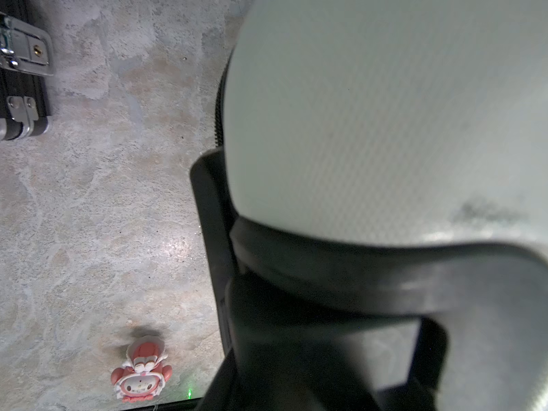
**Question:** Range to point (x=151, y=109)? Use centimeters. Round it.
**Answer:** Looks like 20 cm.

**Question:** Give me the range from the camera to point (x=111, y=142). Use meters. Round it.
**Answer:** Close to 0.20 m.

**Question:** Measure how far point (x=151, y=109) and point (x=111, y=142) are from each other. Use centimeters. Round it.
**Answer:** approx 4 cm

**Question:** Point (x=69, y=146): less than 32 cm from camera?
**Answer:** yes

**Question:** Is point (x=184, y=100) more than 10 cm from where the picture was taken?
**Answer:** yes

